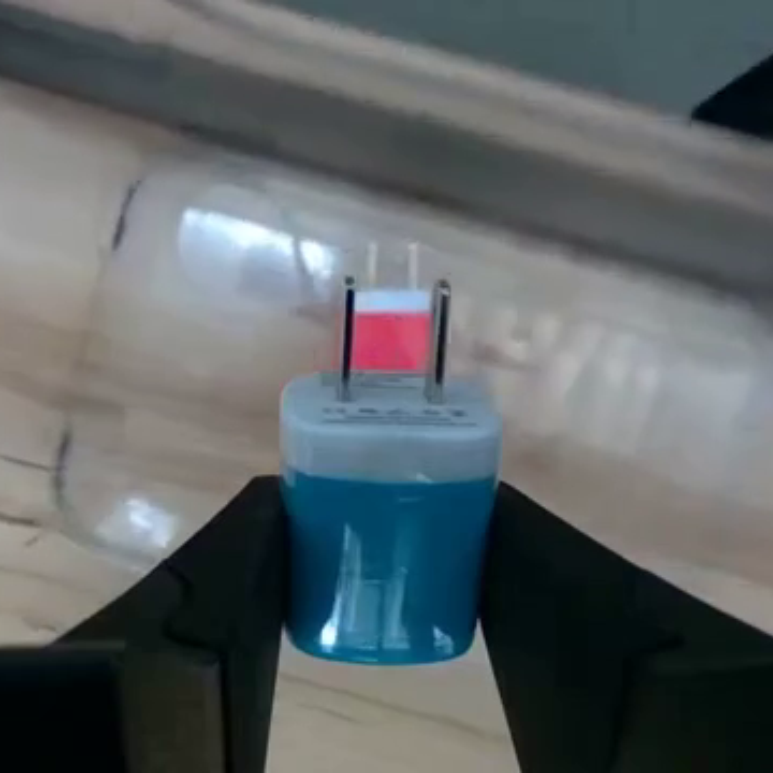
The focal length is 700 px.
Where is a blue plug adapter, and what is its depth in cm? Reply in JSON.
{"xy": [387, 436], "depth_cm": 8.7}
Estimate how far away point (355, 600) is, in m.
0.090
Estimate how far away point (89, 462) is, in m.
0.245
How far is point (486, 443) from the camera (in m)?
0.089
